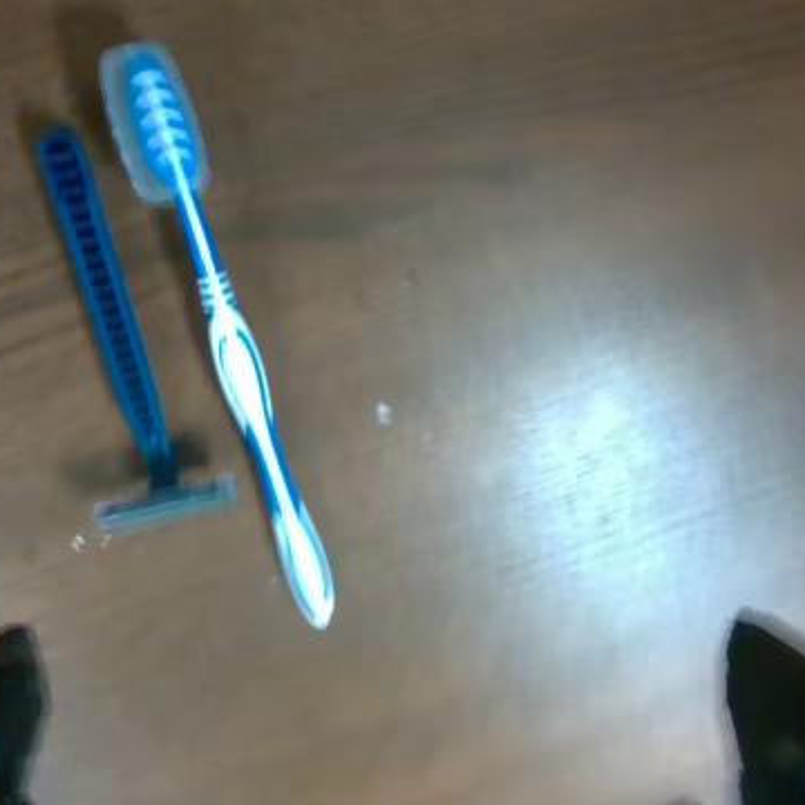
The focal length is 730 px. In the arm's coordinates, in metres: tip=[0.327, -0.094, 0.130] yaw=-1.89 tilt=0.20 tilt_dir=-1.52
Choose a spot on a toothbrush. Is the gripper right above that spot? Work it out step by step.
Toothbrush: at (146, 97)
Spot straight below the gripper: (274, 355)
Error right in the image ≈ -0.030 m
Error up in the image ≈ 0.074 m
Image right, in the arm's axes = (cos(yaw), sin(yaw)) = (cos(-1.89), sin(-1.89)) = (-0.314, -0.949)
Image up, in the arm's axes = (-sin(yaw), cos(yaw)) = (0.949, -0.314)
Move = error right × image right + error up × image up = -0.030 × (-0.314, -0.949) + 0.074 × (0.949, -0.314) = (0.080, 0.005) m
Goal = tip + move = (0.327, -0.094) + (0.080, 0.005) = (0.407, -0.089) m
Distance to move = √(0.080² + 0.005²) = 0.080 m
Lined up (within 0.02 m)? 0.080 ≥ 0.02, so no
